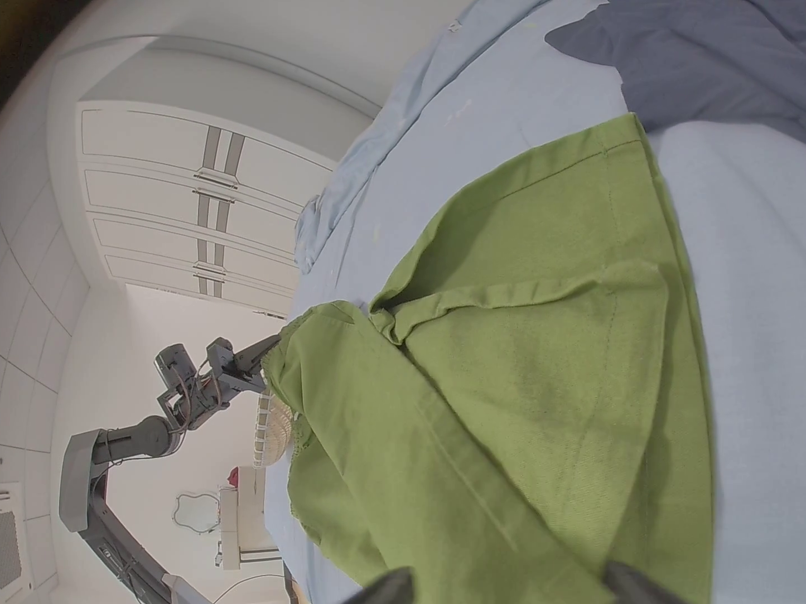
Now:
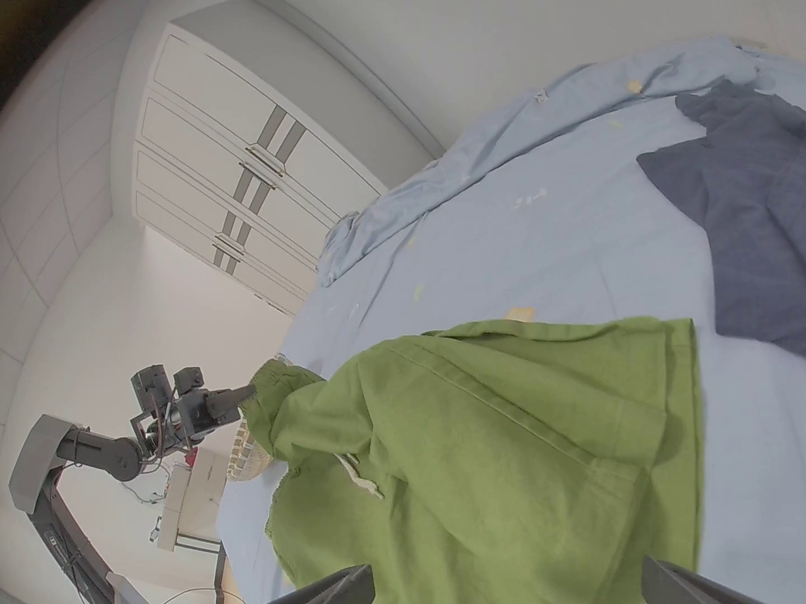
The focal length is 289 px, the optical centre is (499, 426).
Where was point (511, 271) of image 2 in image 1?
[448, 174]
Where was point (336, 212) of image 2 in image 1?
[298, 203]
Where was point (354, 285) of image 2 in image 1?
[328, 258]
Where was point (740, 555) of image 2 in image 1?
[727, 324]
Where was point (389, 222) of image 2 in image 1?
[345, 190]
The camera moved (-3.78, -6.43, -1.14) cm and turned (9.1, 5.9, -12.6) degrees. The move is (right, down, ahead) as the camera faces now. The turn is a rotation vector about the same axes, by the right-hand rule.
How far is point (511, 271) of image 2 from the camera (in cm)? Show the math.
Match in image 1: (448, 174)
Lens distortion: too large to triangulate
Depth by eye: about 28.1 cm
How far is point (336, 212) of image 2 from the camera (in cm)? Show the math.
Match in image 1: (298, 203)
Lens distortion: too large to triangulate
Depth by eye: about 109.1 cm
